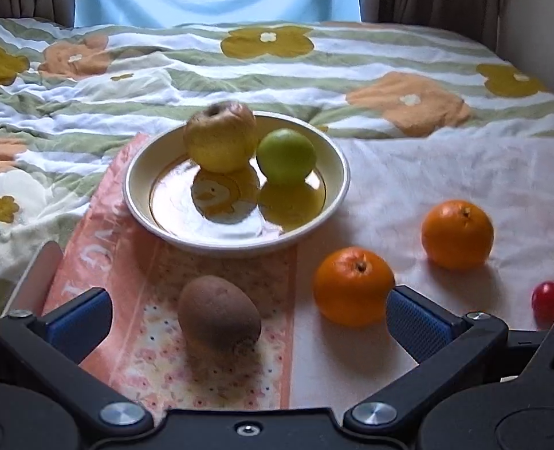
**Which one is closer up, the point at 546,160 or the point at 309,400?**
point at 309,400

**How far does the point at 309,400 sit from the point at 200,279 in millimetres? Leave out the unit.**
108

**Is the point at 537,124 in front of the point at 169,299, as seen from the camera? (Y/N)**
N

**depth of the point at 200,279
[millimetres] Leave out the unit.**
284

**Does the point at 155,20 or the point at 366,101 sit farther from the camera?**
point at 155,20

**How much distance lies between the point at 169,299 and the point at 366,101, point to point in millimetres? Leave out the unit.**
739

